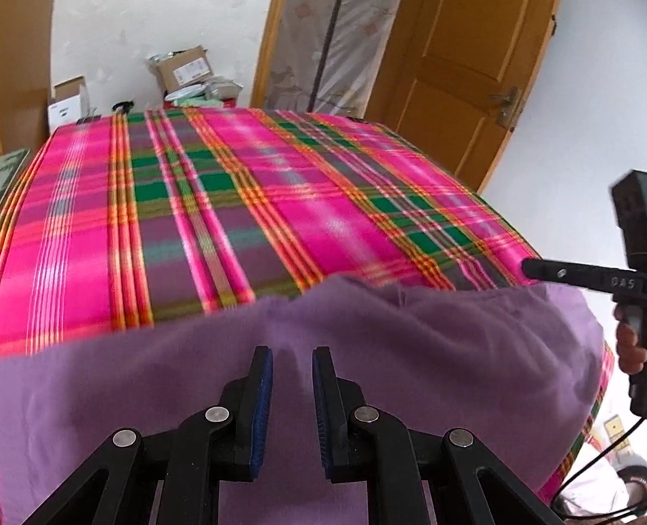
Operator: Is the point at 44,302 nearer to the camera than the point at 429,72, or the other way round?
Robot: the point at 44,302
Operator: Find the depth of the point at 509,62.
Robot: 946mm
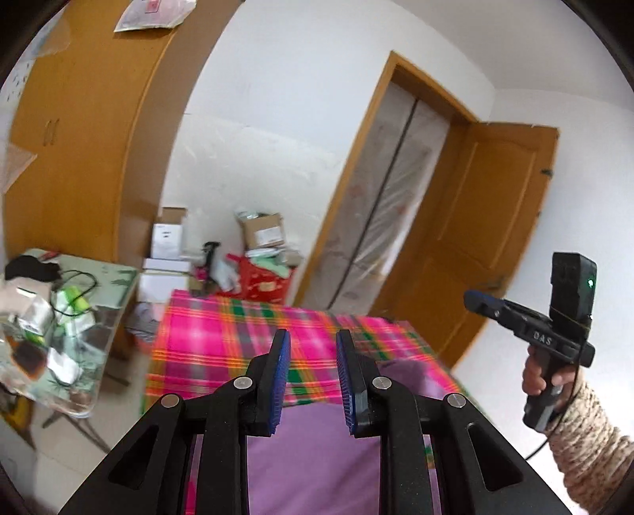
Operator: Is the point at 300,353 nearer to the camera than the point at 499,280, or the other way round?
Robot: the point at 300,353
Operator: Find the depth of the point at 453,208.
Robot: 1475mm
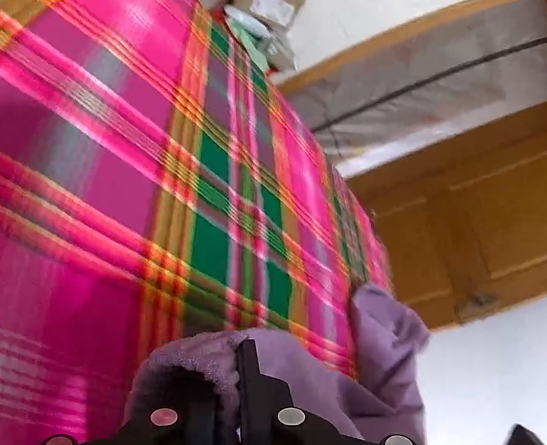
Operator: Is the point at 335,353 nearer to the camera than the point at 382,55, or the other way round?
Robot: the point at 335,353
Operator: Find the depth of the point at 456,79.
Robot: 1487mm
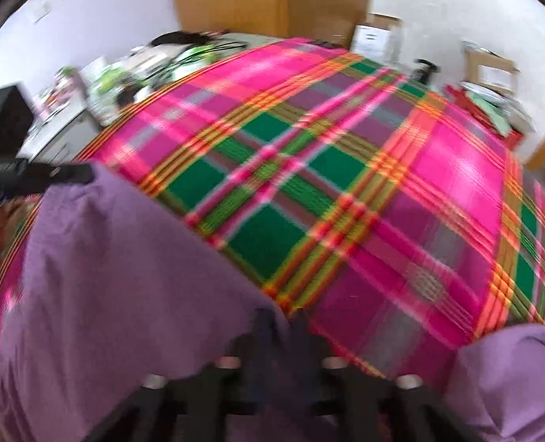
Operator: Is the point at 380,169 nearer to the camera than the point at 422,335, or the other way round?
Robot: the point at 422,335
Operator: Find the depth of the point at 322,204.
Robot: 161mm
